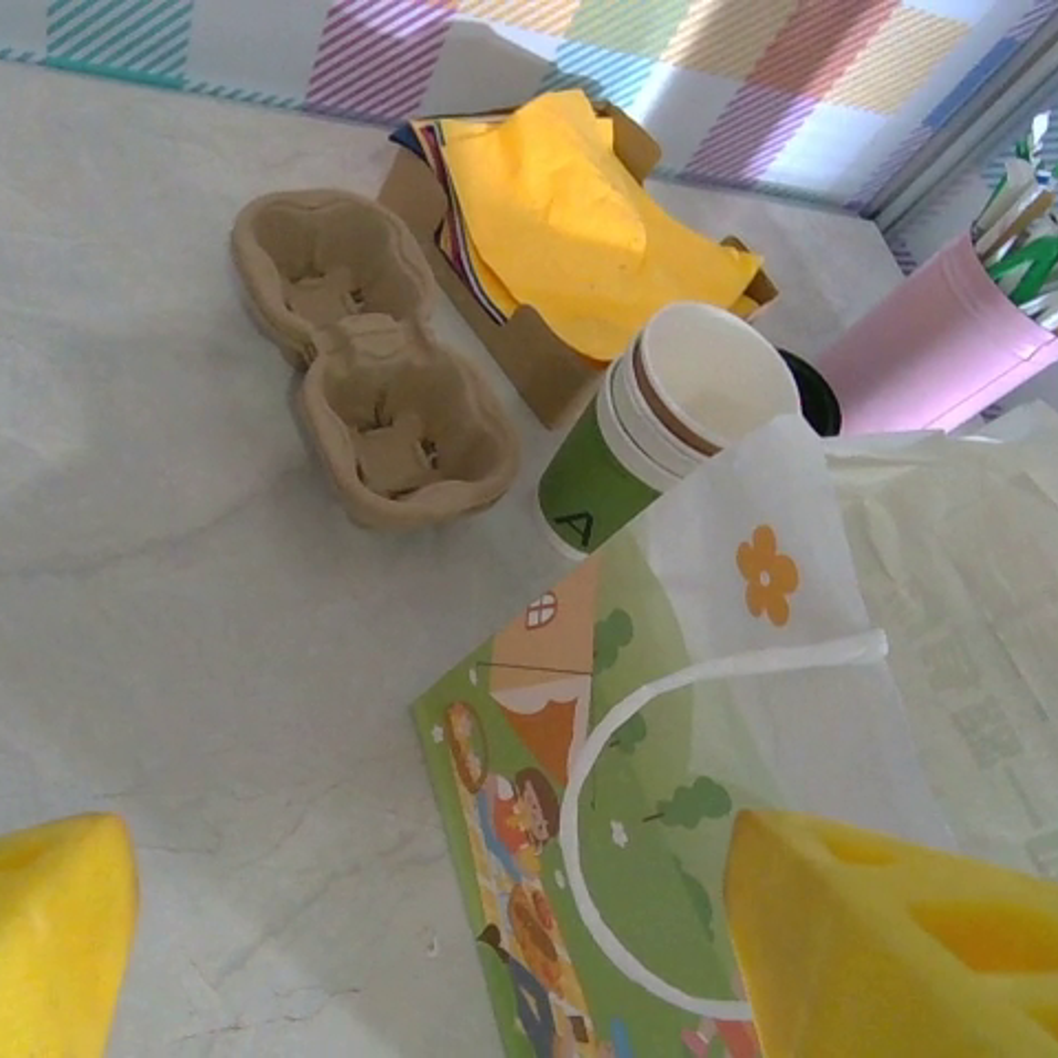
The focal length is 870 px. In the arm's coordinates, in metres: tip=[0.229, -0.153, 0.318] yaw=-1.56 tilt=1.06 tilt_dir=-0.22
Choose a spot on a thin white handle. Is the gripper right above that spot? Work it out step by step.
Thin white handle: pixel (862, 649)
Where the gripper would land: (131, 1010)
Offset right in the picture: about 0.115 m
Offset up in the picture: about 0.057 m
Picture right, in the arm's axes = (cos(yaw), sin(yaw)) = (cos(-1.56), sin(-1.56)) = (0.011, -1.000)
Picture up, in the arm's axes = (-sin(yaw), cos(yaw)) = (1.000, 0.011)
Move = offset right * picture right + offset up * picture up = 0.115 * (0.011, -1.000) + 0.057 * (1.000, 0.011) = (0.058, -0.114) m
Goal = tip + move = (0.229, -0.153) + (0.058, -0.114) = (0.287, -0.267) m
Length of the move = sqrt(0.058^2 + (-0.114)^2) = 0.128 m
Lined up (within 0.02 m)? 0.128 >= 0.02, so no
